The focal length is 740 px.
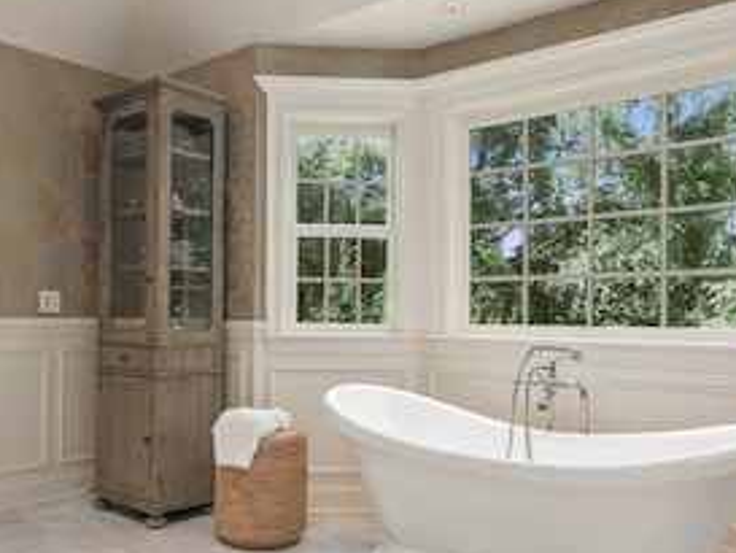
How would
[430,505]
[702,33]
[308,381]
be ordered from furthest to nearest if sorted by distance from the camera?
[308,381] > [702,33] > [430,505]

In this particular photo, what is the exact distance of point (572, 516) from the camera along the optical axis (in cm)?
240

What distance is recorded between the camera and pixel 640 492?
229 cm

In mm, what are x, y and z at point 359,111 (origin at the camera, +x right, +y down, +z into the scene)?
(-64, -855, 4002)

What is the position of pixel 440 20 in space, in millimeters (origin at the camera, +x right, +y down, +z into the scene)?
(324, -1204, 3674)

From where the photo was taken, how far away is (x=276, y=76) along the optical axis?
3.91 metres

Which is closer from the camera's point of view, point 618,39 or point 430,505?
point 430,505

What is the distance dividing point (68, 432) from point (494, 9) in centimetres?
306

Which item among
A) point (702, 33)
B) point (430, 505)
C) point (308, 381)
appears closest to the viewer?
point (430, 505)

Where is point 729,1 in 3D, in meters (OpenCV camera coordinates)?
(1.40, -1.07, 3.18)

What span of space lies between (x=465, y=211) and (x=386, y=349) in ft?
2.71

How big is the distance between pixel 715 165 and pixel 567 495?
66.6 inches

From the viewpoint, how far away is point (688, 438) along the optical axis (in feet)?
9.09

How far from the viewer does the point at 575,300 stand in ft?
12.0

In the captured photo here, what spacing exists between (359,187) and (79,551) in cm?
229

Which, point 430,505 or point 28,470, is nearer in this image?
point 430,505

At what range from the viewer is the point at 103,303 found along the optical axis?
3.83 meters

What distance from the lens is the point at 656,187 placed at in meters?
3.48

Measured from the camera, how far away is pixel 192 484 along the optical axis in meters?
3.63

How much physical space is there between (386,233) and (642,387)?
58.3 inches

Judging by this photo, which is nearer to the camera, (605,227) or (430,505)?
(430,505)

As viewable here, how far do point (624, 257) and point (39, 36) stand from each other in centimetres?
312

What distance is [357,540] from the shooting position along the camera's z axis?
336cm
